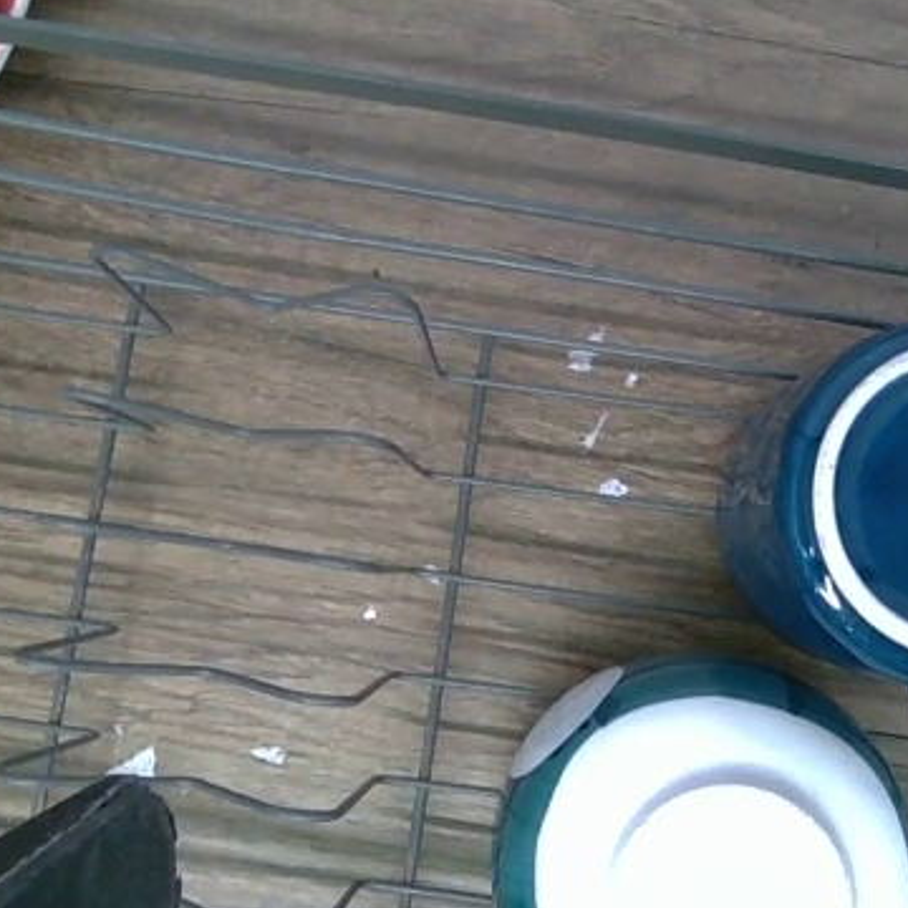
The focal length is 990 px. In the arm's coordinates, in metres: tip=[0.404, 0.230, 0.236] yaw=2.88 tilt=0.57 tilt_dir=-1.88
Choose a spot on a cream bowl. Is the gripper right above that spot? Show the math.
Cream bowl: pixel (704, 876)
Where the gripper would land: (564, 696)
Offset right in the picture ≈ 0.032 m
Offset up in the picture ≈ -0.037 m
Picture right, in the arm's axes = (cos(yaw), sin(yaw)) = (cos(2.88), sin(2.88)) = (-0.966, 0.259)
Picture up, in the arm's axes = (-sin(yaw), cos(yaw)) = (-0.259, -0.966)
Move = offset right · picture right + offset up · picture up = 0.032 · (-0.966, 0.259) + (-0.037) · (-0.259, -0.966) = (-0.021, 0.044) m
Target = tip + move = (0.404, 0.230) + (-0.021, 0.044) = (0.383, 0.274) m
Distance to move = √((-0.021)² + 0.044²) = 0.049 m
Lined up (within 0.02 m)? 0.049 ≥ 0.02, so no
